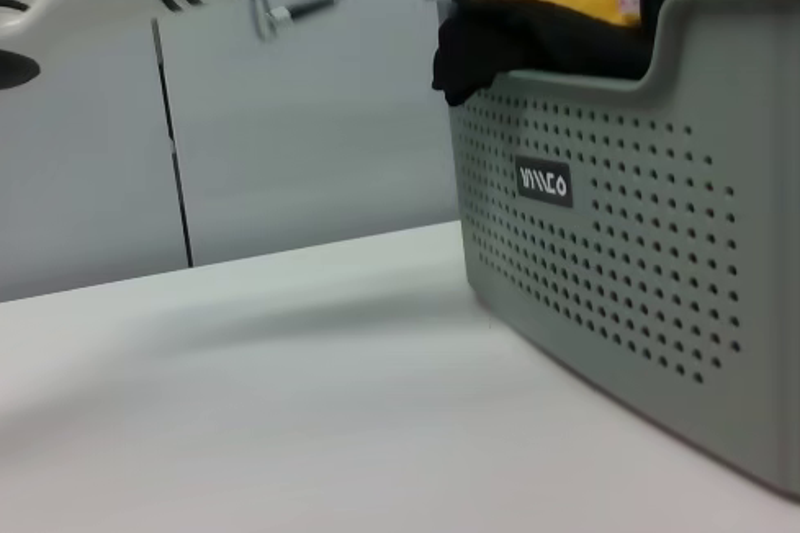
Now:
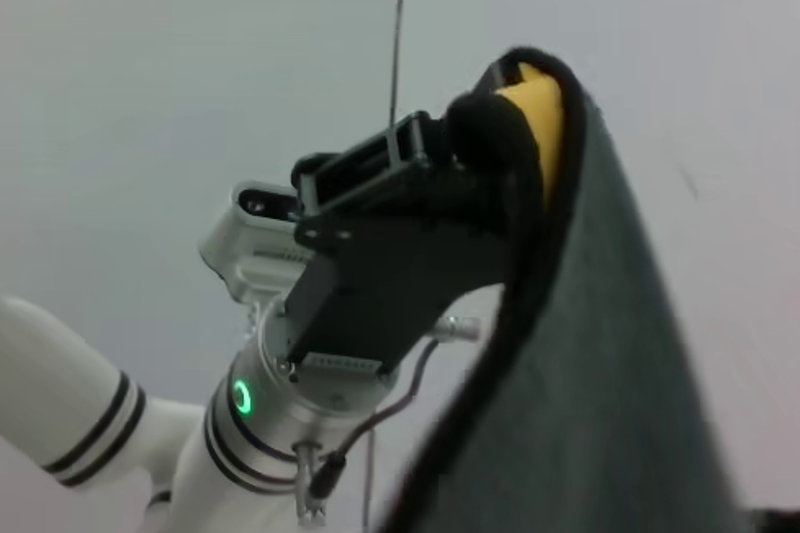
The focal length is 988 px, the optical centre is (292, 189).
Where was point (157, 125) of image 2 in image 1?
out of view
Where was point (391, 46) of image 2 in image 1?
out of view
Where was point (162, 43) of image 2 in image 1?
out of view
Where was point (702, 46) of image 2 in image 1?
out of view
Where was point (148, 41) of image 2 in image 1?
out of view
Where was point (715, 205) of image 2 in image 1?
out of view
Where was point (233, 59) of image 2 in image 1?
out of view
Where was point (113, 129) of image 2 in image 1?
out of view
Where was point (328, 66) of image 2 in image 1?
out of view
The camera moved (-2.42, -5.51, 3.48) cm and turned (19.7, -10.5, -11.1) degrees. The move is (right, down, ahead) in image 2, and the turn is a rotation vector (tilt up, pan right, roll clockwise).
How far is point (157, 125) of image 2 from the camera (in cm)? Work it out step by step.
Same point in image 1: out of view, so can't triangulate
Depth by eye ≈ 81.7 cm
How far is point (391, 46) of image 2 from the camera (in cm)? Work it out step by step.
Same point in image 1: out of view, so can't triangulate
Depth by eye ≈ 83.1 cm
